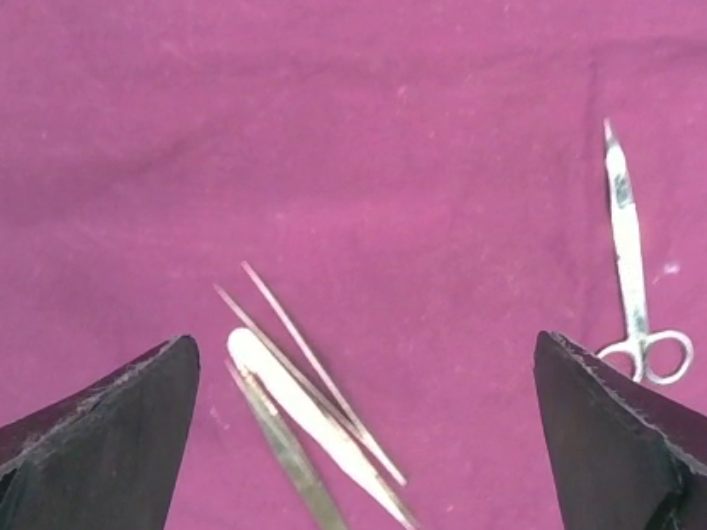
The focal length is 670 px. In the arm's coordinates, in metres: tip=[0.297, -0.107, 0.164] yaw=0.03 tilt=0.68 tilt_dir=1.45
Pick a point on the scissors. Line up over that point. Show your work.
Scissors: pixel (641, 338)
Spot straight below the gripper: (340, 229)
Gap right in the picture ~ 0.146 m
Gap up in the picture ~ -0.056 m
Picture right, in the arm's axes = (cos(yaw), sin(yaw)) = (cos(0.03), sin(0.03)) = (1.000, 0.030)
Picture up, in the arm's axes = (-sin(yaw), cos(yaw)) = (-0.030, 1.000)
Move = gap right * picture right + gap up * picture up = 0.146 * (1.000, 0.030) + (-0.056) * (-0.030, 1.000) = (0.148, -0.052) m
New position = tip + move = (0.297, -0.107) + (0.148, -0.052) = (0.445, -0.159) m
Distance to move = sqrt(0.148**2 + (-0.052)**2) = 0.157 m
Lined up to begin with (within 0.02 m)? 0.157 >= 0.02, so no
